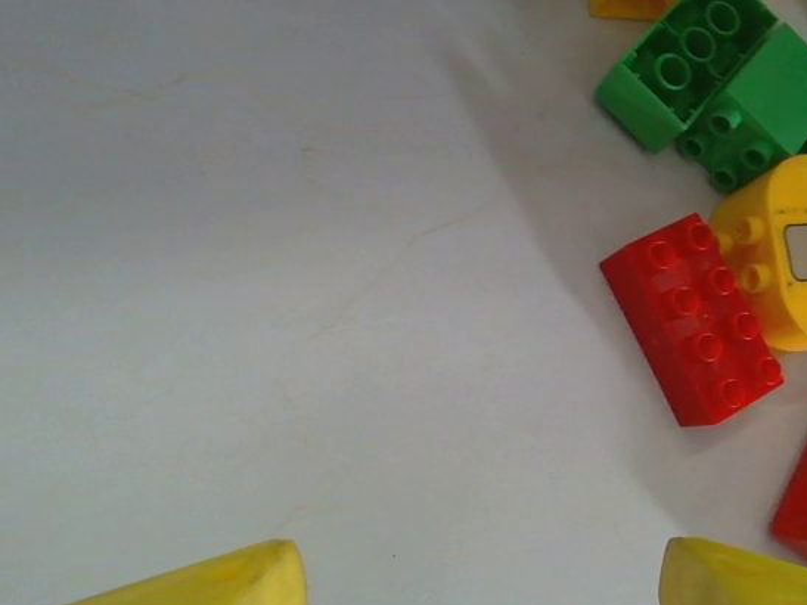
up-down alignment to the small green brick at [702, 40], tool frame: up by 83 millimetres
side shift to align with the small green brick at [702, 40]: right by 78 millimetres
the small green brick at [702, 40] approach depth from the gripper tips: 159 millimetres
